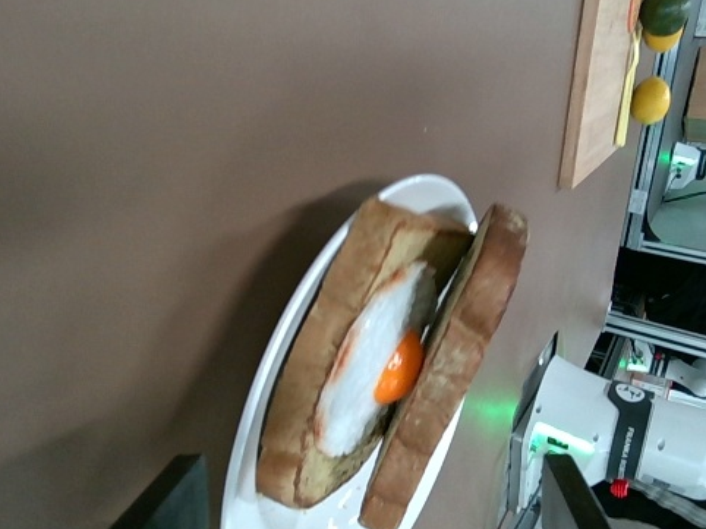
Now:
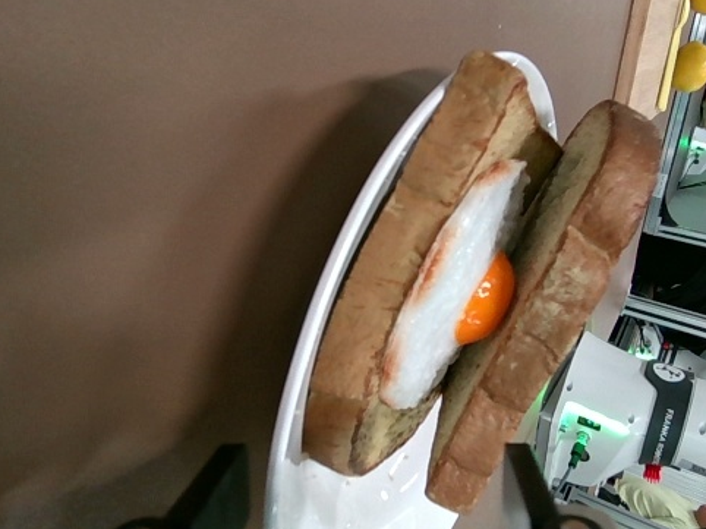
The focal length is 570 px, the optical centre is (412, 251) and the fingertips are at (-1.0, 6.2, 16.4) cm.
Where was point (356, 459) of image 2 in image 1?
[300, 496]
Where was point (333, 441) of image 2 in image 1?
[280, 484]
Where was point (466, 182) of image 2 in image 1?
[367, 293]
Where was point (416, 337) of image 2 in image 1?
[338, 406]
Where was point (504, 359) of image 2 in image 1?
[410, 417]
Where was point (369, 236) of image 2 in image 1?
[300, 332]
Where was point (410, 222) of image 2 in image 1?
[328, 322]
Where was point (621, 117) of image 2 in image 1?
[494, 230]
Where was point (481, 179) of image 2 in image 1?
[381, 288]
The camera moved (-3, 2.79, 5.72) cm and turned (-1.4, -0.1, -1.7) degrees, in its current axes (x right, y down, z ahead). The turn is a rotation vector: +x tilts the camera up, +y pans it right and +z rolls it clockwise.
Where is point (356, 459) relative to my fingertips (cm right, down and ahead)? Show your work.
Match in image 1: (300, 496)
Lens distortion: small
With the camera's turn undone = (300, 496) rotated by (1.4, 0.1, 1.7) degrees = (295, 476)
Parallax in x = 295 - 356 = -61 px
Pixels from centre = 295 - 412 = -117 px
Depth = (focal length · move right - pixels from centre · move ahead) / parallax = (570 · (-3) - (-117) · 5.72) / (-61) = (-1710 - (-669.24)) / (-61) = -1040.76 / (-61) = 17.1 cm
Right of the camera = (x - centre x) · depth / focal length = (356 - 412) · 17.1 / 570 = -1.7 cm
Down from the camera = (y - centre y) · depth / focal length = (459 - 251) · 17.1 / 570 = 6.2 cm
From the fingertips = (right, down, depth) - fingertips = (-1.7, 6.2, 17.1) - (-1.0, 6.2, 16.4) = (-0.7, 0.0, 0.7) cm
Would the fingertips close on that exact spot? maybe
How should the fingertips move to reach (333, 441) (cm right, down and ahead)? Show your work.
Match in image 1: (280, 484)
Lens distortion: small
With the camera's turn undone = (280, 484) rotated by (1.4, 0.1, 1.7) degrees = (276, 464)
Parallax in x = 276 - 333 = -57 px
Pixels from centre = 276 - 412 = -136 px
Depth = (focal length · move right - pixels from centre · move ahead) / parallax = (570 · (-3) - (-136) · 5.72) / (-57) = (-1710 - (-777.92)) / (-57) = -932.08 / (-57) = 16.4 cm
Right of the camera = (x - centre x) · depth / focal length = (333 - 412) · 16.4 / 570 = -2.3 cm
Down from the camera = (y - centre y) · depth / focal length = (441 - 251) · 16.4 / 570 = 5.5 cm
From the fingertips = (right, down, depth) - fingertips = (-2.3, 5.5, 16.4) - (-1.0, 6.2, 16.4) = (-1.3, -0.7, 0.0) cm
Would the fingertips close on that exact spot? yes
